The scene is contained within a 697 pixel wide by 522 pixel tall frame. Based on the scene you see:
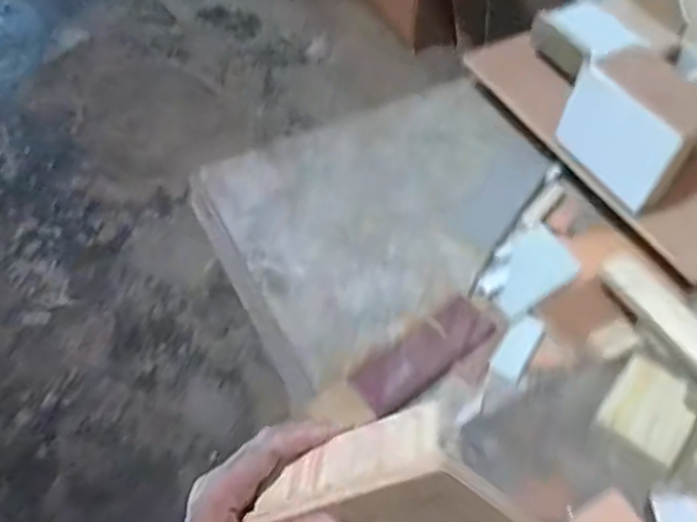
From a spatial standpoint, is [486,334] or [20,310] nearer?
[486,334]

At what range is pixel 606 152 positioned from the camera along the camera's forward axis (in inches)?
26.25

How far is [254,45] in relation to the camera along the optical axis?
2434 millimetres

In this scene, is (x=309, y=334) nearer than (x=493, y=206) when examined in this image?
Yes

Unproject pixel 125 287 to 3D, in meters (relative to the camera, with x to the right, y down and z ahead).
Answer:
(-0.597, 0.066, 1.705)

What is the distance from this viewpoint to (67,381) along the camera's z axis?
5.188 ft

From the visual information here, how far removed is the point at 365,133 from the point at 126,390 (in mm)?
1037

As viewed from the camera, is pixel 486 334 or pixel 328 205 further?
pixel 328 205

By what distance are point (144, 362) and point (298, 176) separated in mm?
995

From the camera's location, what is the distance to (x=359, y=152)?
0.811m

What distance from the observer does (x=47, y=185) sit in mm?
1940

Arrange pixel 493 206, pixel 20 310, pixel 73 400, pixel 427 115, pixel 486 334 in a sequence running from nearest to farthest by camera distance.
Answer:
1. pixel 486 334
2. pixel 493 206
3. pixel 427 115
4. pixel 73 400
5. pixel 20 310

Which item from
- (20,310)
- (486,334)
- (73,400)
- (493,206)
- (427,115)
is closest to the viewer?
(486,334)

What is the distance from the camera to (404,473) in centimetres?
25.8

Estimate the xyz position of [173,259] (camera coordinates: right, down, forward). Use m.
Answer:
(-0.467, -0.009, 1.701)

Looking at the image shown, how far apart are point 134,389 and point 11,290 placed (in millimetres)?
493

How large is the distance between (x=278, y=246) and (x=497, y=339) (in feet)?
0.861

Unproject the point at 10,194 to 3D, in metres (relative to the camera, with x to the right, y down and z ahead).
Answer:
(-1.024, -0.207, 1.929)

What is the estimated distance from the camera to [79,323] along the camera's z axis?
165.9 cm

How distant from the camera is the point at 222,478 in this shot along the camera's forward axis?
0.305 m

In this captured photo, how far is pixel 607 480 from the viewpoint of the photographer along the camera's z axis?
51.8 centimetres

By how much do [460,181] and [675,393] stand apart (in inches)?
14.24

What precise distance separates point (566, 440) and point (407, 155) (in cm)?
41.9
